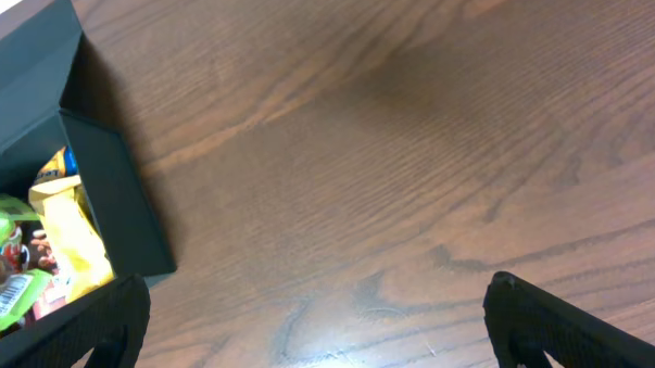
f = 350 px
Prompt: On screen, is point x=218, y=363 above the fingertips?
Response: no

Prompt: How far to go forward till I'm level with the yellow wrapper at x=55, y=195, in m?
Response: 0.210

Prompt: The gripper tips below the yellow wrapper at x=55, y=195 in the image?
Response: yes

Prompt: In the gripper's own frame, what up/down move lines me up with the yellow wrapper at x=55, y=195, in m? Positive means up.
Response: -0.083

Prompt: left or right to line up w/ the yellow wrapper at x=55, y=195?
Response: left

